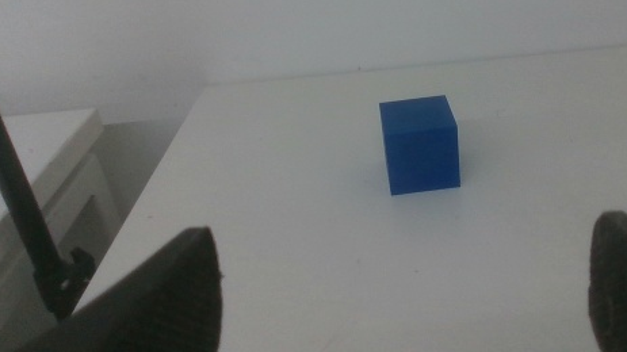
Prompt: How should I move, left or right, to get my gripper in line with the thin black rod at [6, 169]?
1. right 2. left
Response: 2.

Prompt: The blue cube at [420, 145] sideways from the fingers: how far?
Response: 1.8 cm to the right

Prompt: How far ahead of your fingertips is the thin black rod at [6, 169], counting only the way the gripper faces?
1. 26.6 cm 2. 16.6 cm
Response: 1.

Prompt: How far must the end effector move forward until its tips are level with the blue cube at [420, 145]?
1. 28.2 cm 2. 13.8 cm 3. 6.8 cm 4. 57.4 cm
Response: 1.

